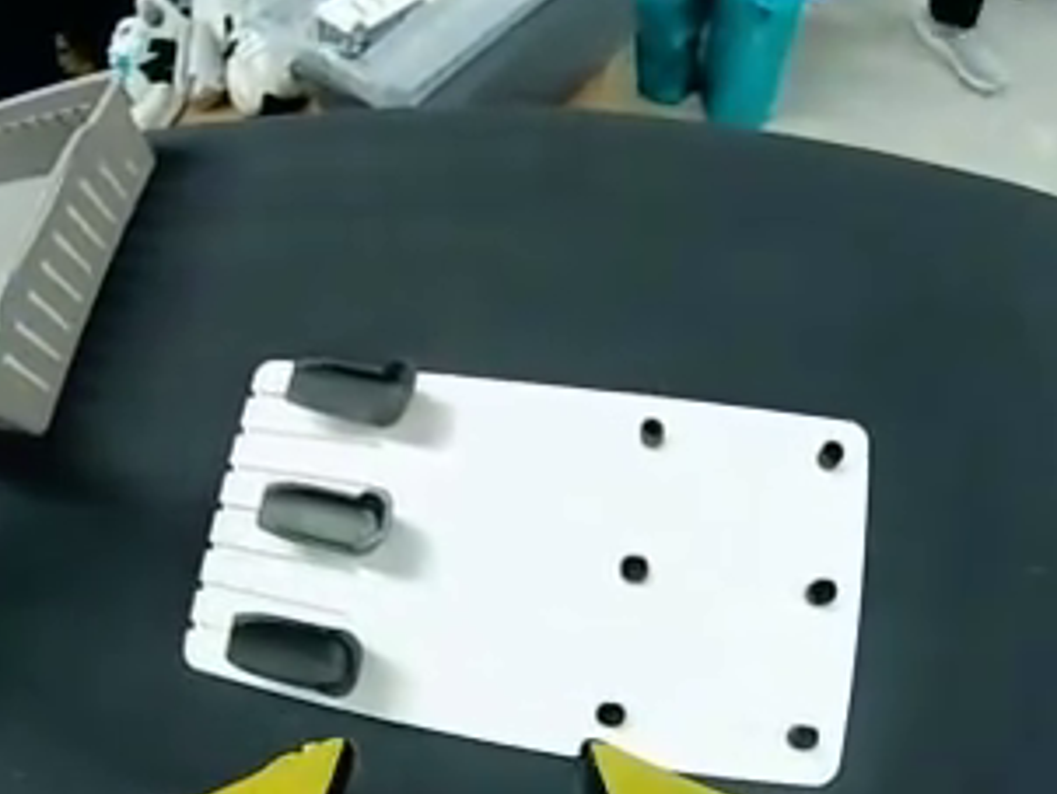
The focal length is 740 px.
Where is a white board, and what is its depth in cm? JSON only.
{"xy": [498, 620], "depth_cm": 30.7}
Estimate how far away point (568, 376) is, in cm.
34.4
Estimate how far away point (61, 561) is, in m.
0.37
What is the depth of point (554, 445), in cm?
32.5
